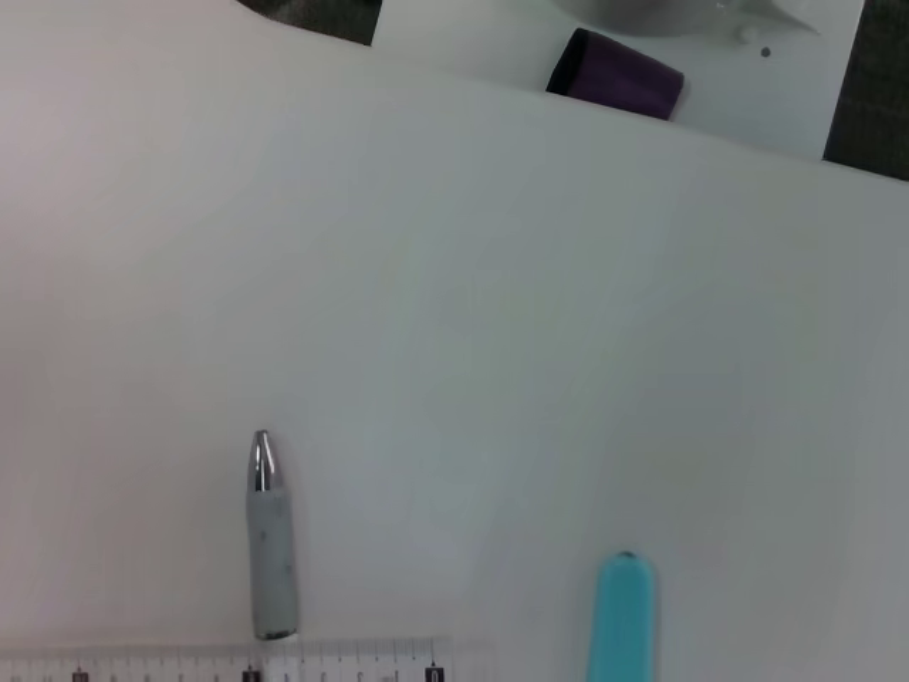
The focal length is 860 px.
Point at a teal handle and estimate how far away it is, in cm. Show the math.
Position in the image: (622, 607)
Edge pixels: (594, 616), (654, 618)
Size in the image = sqrt((654 - 594)**2 + (618 - 616)**2) = 60 px
Physical size ~ 1.6 cm
Distance from the camera = focal length * physical size / size in the image = 860 * 1.6 / 60 = 22.9 cm
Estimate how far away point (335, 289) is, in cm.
24.7
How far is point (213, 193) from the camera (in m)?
0.248
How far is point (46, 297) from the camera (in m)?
0.250
